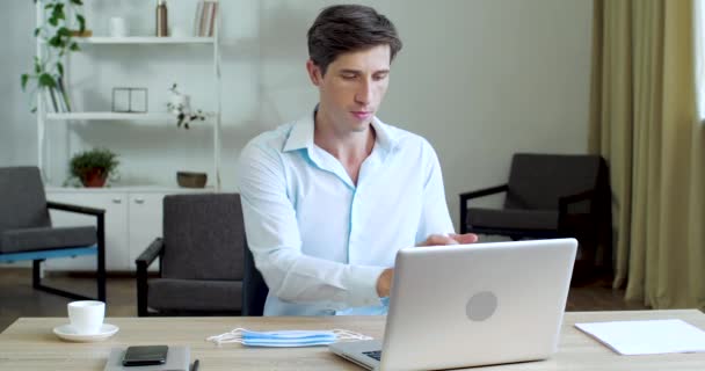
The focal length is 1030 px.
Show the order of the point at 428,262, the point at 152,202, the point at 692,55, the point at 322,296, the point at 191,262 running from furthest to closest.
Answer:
the point at 152,202 → the point at 692,55 → the point at 191,262 → the point at 322,296 → the point at 428,262

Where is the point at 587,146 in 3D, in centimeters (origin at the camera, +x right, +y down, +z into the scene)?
(152, -25, 664)

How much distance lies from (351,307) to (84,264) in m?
4.48

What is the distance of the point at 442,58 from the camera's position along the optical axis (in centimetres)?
664

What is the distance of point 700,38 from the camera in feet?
16.6

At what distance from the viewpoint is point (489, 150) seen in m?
6.70

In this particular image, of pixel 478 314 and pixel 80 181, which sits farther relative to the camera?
pixel 80 181

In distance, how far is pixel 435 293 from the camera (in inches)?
64.2

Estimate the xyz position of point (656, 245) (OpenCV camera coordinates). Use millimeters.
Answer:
(1605, 315, 5410)

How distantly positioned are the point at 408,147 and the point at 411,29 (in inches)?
168

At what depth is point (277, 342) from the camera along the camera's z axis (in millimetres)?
1887

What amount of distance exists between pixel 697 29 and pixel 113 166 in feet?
11.7

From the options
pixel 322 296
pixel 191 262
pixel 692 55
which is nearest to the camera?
pixel 322 296

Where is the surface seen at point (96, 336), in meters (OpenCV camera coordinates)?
(-0.48, 0.28, 1.92)

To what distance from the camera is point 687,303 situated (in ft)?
16.8

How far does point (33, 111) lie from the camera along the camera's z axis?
628 centimetres

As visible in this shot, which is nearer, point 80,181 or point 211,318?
point 211,318

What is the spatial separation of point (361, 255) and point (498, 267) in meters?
0.73

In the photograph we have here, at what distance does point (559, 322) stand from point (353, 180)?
0.76m

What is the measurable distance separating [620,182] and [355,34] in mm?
4086

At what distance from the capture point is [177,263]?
431 cm

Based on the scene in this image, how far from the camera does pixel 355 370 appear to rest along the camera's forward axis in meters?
1.74
